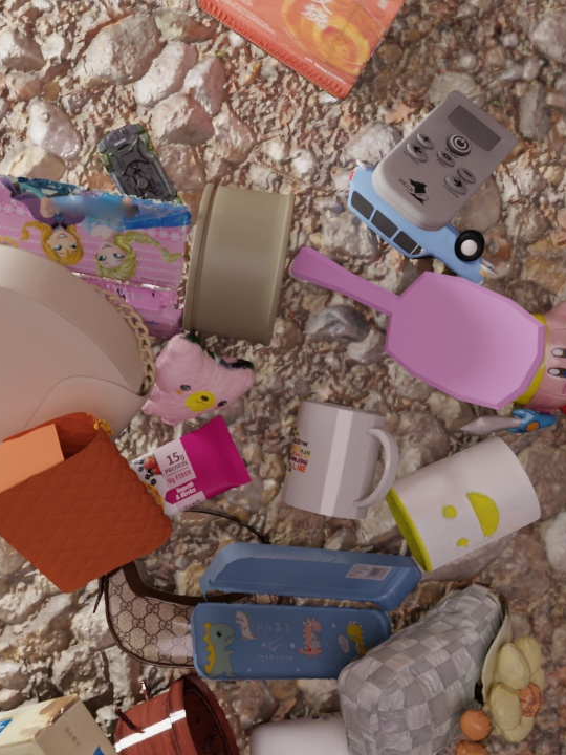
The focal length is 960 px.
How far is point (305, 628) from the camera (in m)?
0.78
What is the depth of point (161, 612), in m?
0.82
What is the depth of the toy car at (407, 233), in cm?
82.8
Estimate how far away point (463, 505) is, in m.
0.78
